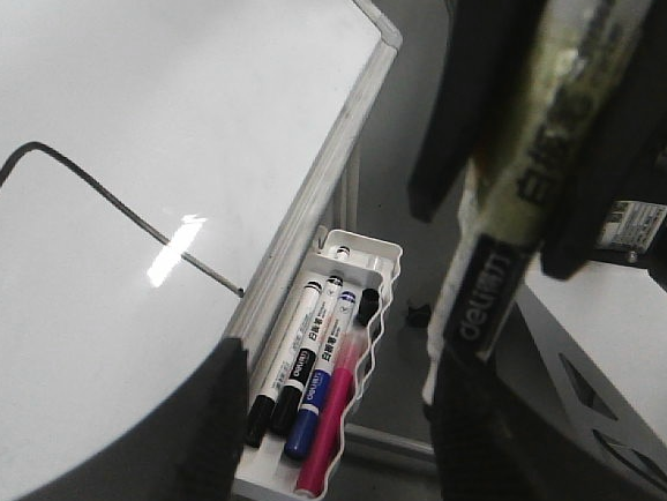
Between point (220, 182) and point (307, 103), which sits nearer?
point (220, 182)

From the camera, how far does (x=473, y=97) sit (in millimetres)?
103

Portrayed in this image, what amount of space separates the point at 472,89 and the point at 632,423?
1.293 ft

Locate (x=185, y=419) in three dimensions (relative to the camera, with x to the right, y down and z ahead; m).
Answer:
(-0.021, 0.024, 0.083)

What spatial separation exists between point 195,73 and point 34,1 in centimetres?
8.1

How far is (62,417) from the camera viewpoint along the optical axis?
207 mm

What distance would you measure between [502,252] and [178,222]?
0.618 ft

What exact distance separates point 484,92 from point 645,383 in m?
0.382

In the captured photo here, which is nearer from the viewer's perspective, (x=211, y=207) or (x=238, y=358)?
(x=238, y=358)

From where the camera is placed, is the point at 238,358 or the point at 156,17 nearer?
the point at 238,358

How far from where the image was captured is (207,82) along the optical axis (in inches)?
12.23

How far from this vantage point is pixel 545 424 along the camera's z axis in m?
0.084

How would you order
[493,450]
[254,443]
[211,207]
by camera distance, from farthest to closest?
[254,443] → [211,207] → [493,450]

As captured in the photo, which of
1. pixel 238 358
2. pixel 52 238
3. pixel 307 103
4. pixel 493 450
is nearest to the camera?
pixel 493 450

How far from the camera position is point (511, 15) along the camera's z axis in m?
0.096

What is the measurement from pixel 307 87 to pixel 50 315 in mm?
225

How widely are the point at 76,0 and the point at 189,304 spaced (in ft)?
0.512

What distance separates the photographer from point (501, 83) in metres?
0.105

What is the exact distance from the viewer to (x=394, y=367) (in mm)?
1229

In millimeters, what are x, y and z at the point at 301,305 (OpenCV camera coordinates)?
(-26, 45, 473)

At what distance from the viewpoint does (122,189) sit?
0.252m

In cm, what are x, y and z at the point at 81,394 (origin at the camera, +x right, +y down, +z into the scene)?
(-9.1, 5.2, 21.3)

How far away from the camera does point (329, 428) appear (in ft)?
1.313
